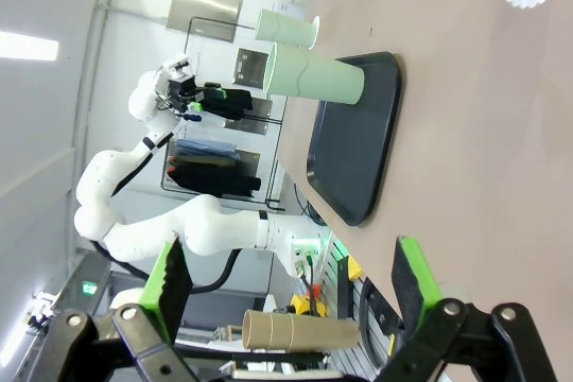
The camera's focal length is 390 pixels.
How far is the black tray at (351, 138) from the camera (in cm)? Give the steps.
Physical size ≈ 26.4 cm
Opposite edges: (334, 209), (371, 54)
Apparent size = √((371 - 334)² + (209 - 54)²) = 159 px
Distance = focal length × physical size / apparent size = 390 × 26.4 / 159 = 64.8 cm
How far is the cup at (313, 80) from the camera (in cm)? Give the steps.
Physical size ≈ 7.3 cm
Opposite edges: (310, 98), (318, 54)
Apparent size = √((318 - 310)² + (98 - 54)²) = 45 px
Distance = focal length × physical size / apparent size = 390 × 7.3 / 45 = 63.3 cm
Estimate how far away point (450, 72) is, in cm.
39.9
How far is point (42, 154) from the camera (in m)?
3.111
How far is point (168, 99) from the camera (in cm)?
110.9
